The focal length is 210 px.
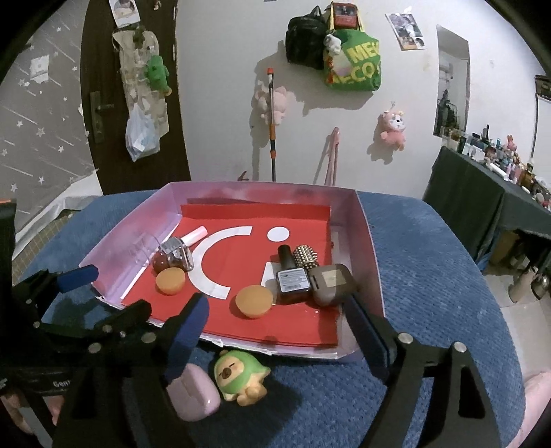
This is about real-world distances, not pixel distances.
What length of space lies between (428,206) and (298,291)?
0.400 m

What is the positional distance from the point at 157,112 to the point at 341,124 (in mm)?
1118

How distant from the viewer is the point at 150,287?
0.771ft

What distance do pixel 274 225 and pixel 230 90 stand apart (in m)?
1.235

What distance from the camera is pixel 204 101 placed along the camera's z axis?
3.760ft

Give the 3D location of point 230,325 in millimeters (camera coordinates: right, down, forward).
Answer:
(-46, 87, 198)

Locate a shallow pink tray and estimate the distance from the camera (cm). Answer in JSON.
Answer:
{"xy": [374, 262], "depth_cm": 17.1}

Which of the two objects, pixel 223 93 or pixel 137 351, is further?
pixel 223 93

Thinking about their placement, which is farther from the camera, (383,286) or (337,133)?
(337,133)

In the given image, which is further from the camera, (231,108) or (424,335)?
(231,108)

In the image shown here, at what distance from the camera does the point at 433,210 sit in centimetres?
38.0

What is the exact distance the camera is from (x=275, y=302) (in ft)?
0.725

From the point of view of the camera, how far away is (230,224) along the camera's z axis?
0.337 m

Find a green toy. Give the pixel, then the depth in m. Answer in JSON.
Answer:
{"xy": [239, 376], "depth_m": 0.130}

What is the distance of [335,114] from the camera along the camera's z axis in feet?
3.580

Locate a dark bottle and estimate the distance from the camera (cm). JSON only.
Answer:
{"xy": [291, 277], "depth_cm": 21.9}

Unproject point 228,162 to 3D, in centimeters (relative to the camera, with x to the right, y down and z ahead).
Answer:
(-34.2, -55.2, 141.9)

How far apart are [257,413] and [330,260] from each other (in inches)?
7.74

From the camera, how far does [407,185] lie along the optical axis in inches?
49.84

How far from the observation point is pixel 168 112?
1.070 m

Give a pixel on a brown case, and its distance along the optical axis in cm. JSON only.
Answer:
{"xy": [332, 283], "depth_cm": 21.0}
